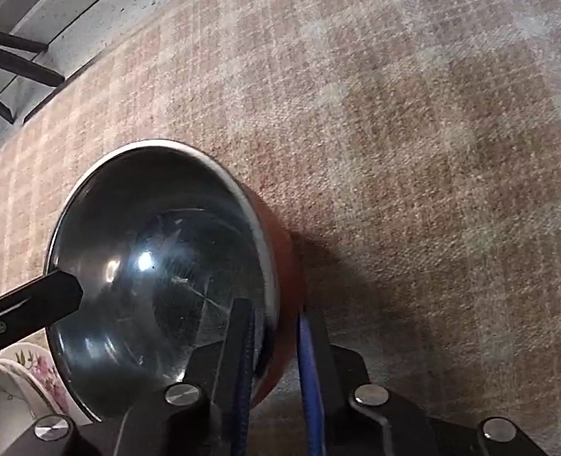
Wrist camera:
What depth would a depth sensor at the camera report for the point at (329,441) in cm? Format: JSON
Answer: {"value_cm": 7.0}
From the point at (335,417), how far is the point at (310,406) in cm? Format: JSON
Answer: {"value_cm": 0.9}
I want the one farther from the camera, the point at (120,135) or the point at (335,417). Format: JSON
Answer: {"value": "point at (120,135)"}
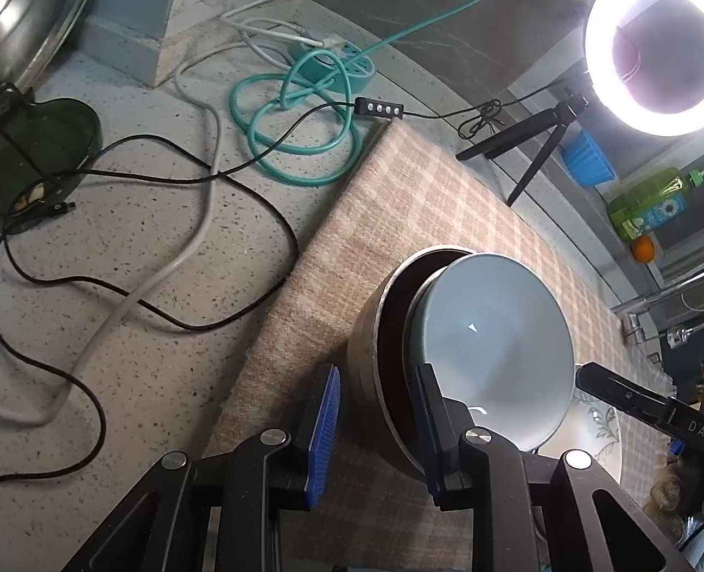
What depth would a depth sensor at the camera report for the point at (444,321) in cm? Format: JSON
Answer: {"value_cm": 16.3}
From the point at (308,427), how far is the point at (368,370) in cm? Format: JSON
Answer: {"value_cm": 5.8}
I want the one farther from the camera, the point at (271,105) or the point at (559,423). Format: JSON
Answer: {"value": "point at (271,105)"}
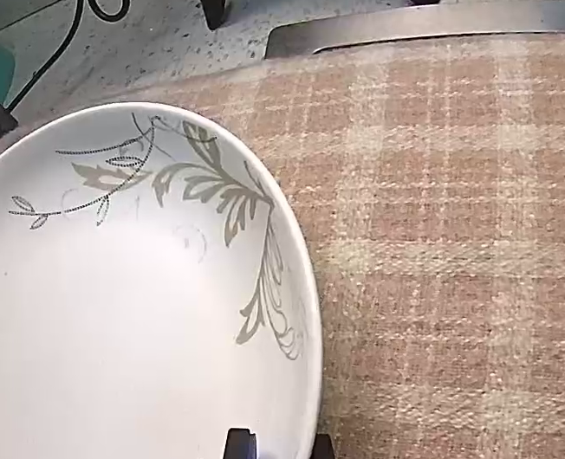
What depth would a depth sensor at the camera report for the point at (3,449) in cm? Format: JSON
Answer: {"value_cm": 15.5}
From the point at (331,422), how far is the point at (191,157) in cm? Format: JSON
Answer: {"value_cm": 8.5}
I want the one farther from the camera, the point at (191,157) or the point at (546,352). Format: JSON
Answer: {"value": "point at (191,157)"}
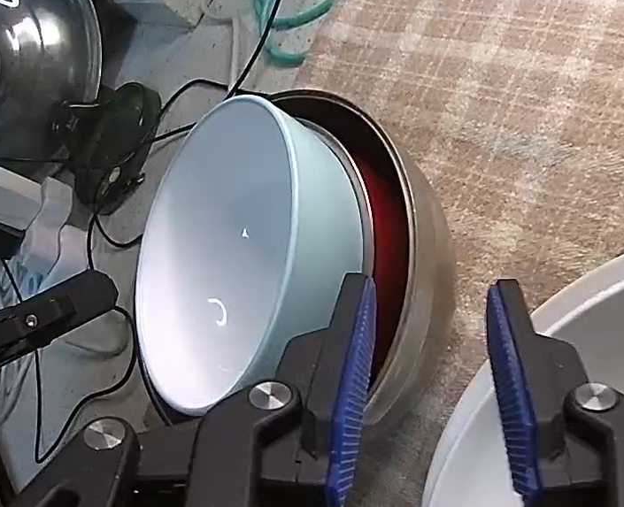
What depth would a depth sensor at the camera report for the point at (353,163) in cm? Format: JSON
Answer: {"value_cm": 17.0}
From the point at (150,180), how far is the point at (157,75) in cm? Format: JSON
Answer: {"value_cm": 12.0}
I want the one farther from the camera, the point at (519,216) or the point at (587,404). Format: JSON
Answer: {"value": "point at (519,216)"}
